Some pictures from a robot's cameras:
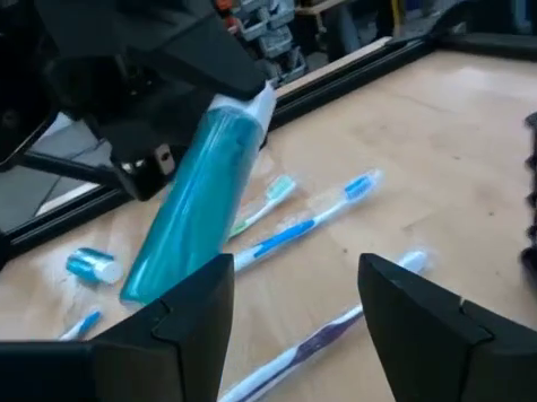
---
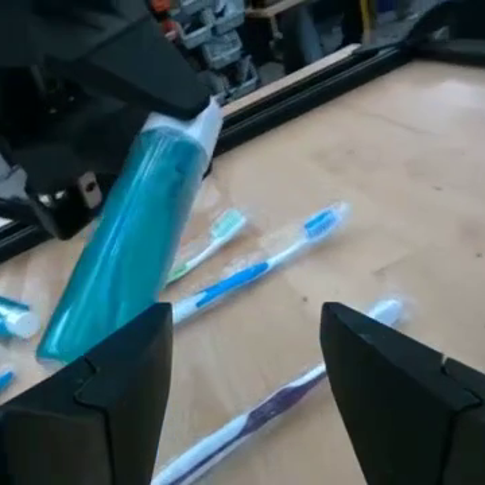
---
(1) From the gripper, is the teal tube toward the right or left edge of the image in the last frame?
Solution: Left
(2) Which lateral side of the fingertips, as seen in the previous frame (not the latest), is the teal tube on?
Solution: Left
